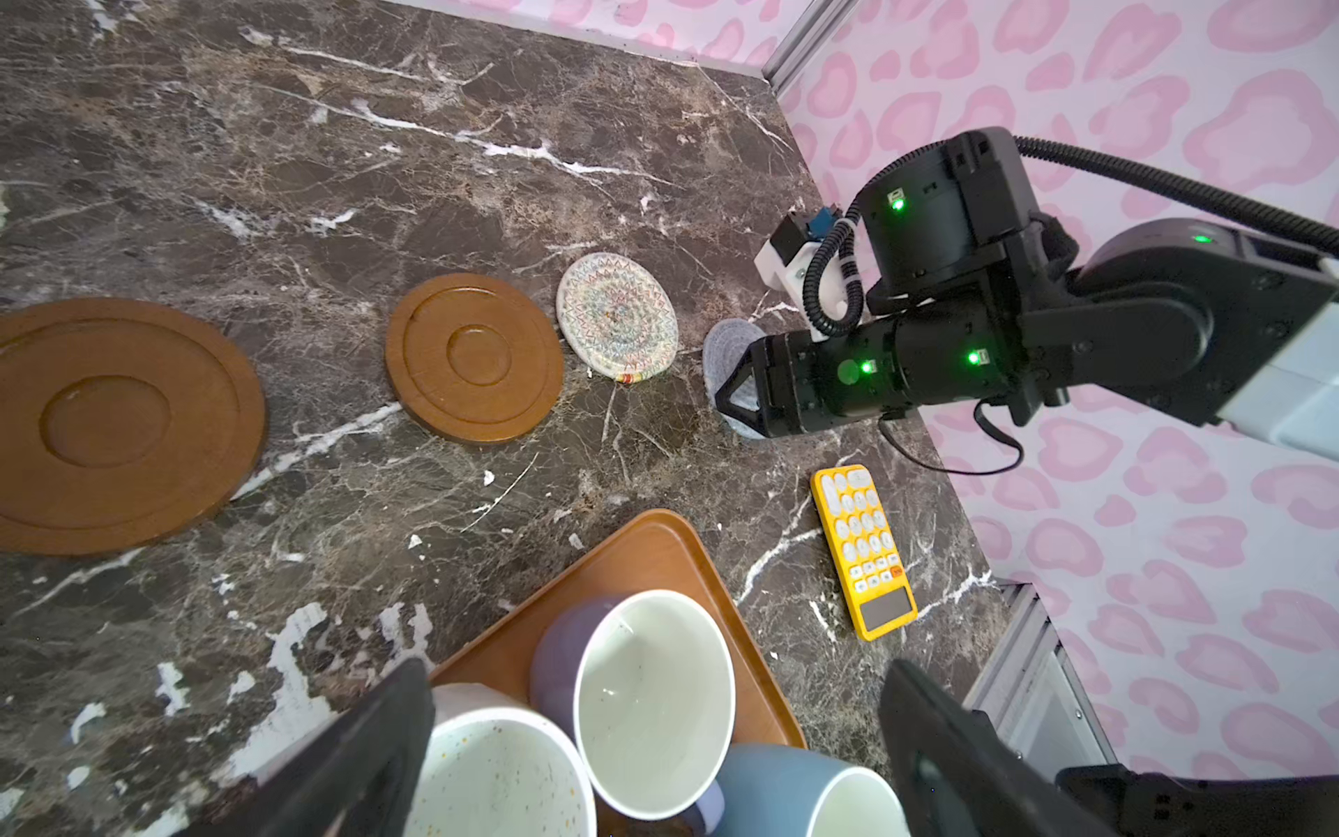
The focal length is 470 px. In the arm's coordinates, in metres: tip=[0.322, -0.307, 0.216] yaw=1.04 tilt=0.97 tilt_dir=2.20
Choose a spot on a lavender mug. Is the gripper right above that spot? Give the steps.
Lavender mug: at (630, 667)
Where the gripper would land: (460, 652)
Gap right in the picture ≈ 0.104 m
Gap up in the picture ≈ -0.011 m
Picture right, in the arm's axes = (cos(yaw), sin(yaw)) = (cos(1.04), sin(1.04)) = (0.506, 0.862)
Picture up, in the arm's axes = (-sin(yaw), cos(yaw)) = (-0.862, 0.506)
Move = gap right * picture right + gap up * picture up = 0.104 * (0.506, 0.862) + (-0.011) * (-0.862, 0.506) = (0.062, 0.084) m
Target = tip + move = (0.322, -0.307) + (0.062, 0.084) = (0.384, -0.223) m
Length of the move = sqrt(0.062^2 + 0.084^2) = 0.104 m
Lined up (within 0.02 m)? 0.104 >= 0.02, so no
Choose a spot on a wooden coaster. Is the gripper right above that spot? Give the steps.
Wooden coaster: at (132, 405)
Where the gripper would land: (460, 652)
Gap right in the picture ≈ -0.156 m
Gap up in the picture ≈ 0.100 m
Picture right, in the arm's axes = (cos(yaw), sin(yaw)) = (cos(1.04), sin(1.04)) = (0.506, 0.862)
Picture up, in the arm's axes = (-sin(yaw), cos(yaw)) = (-0.862, 0.506)
Move = gap right * picture right + gap up * picture up = -0.156 * (0.506, 0.862) + 0.100 * (-0.862, 0.506) = (-0.165, -0.084) m
Target = tip + move = (0.322, -0.307) + (-0.165, -0.084) = (0.157, -0.391) m
Length of the move = sqrt((-0.165)^2 + (-0.084)^2) = 0.185 m
Lined up (within 0.02 m)? 0.185 >= 0.02, so no
